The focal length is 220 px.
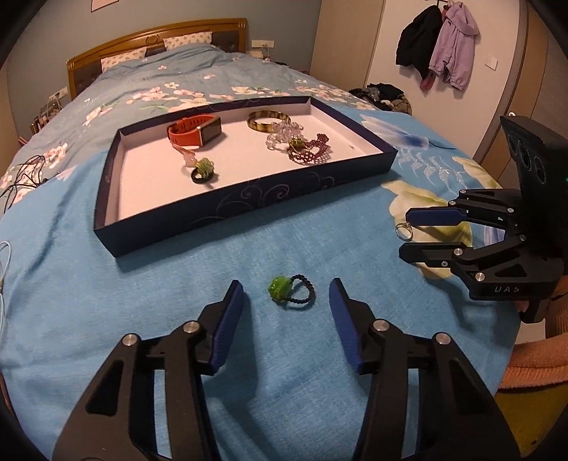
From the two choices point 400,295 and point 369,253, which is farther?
point 369,253

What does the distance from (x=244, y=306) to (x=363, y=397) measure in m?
0.091

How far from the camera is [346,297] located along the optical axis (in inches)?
3.78

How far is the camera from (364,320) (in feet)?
0.255

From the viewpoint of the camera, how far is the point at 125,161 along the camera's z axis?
20.1 centimetres

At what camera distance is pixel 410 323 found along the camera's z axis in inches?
4.85

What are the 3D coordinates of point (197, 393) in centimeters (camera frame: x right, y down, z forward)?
(-2.7, 5.0, 4.8)

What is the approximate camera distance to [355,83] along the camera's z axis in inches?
67.13

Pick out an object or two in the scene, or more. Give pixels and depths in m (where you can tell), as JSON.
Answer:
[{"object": "blue bedspread", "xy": [177, 284], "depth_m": 0.124}, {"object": "black beaded ring", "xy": [293, 289]}]

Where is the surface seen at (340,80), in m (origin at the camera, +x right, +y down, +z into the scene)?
(0.559, -1.548, 1.845)

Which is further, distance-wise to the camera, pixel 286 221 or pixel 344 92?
pixel 344 92

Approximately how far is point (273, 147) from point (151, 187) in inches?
5.52

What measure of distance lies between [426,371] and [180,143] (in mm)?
276

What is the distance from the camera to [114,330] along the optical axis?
9.3 centimetres

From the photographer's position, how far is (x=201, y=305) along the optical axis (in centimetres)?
11.8

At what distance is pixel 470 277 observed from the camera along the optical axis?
101 millimetres

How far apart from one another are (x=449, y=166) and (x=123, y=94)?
3.276 feet

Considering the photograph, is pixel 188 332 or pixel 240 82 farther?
pixel 240 82
